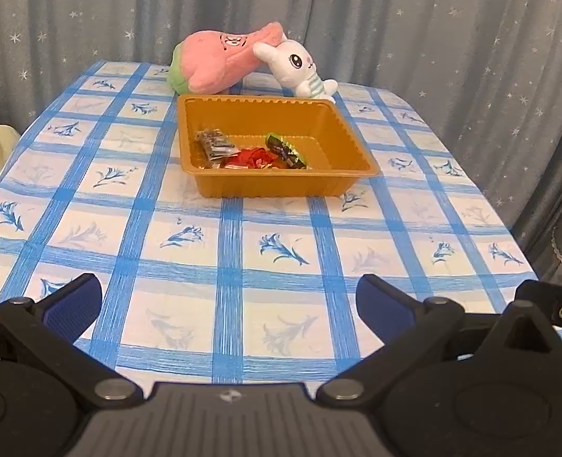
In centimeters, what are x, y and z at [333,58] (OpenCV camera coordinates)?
(14.4, -43.2, 93.5)

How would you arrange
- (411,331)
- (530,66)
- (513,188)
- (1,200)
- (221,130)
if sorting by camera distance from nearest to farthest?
(411,331) < (1,200) < (221,130) < (530,66) < (513,188)

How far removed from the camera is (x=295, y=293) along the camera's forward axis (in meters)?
0.430

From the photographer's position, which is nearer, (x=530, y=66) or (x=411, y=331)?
(x=411, y=331)

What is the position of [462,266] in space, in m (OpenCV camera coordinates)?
(0.257, 0.059, 0.507)

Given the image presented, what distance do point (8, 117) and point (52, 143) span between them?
2.187 feet

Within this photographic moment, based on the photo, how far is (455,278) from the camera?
0.487 meters

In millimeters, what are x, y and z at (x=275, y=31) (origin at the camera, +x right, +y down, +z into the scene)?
(-4, -381, 691)

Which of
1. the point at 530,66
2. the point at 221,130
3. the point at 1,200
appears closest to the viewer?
the point at 1,200

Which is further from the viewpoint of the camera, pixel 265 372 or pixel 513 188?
pixel 513 188

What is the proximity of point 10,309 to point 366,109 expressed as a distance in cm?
87.0

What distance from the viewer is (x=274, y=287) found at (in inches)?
17.03

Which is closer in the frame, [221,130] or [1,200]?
[1,200]

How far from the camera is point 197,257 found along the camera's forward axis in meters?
0.443

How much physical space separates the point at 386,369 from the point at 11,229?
0.481 meters

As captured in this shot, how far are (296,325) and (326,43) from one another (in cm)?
77.8

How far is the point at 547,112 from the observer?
1.069 metres

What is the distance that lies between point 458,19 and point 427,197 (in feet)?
2.054

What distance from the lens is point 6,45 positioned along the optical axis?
0.779 meters

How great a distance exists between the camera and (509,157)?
121.6 cm

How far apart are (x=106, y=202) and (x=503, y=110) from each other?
4.104 feet

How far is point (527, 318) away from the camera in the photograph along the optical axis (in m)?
0.082

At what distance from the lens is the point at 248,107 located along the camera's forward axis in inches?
24.66
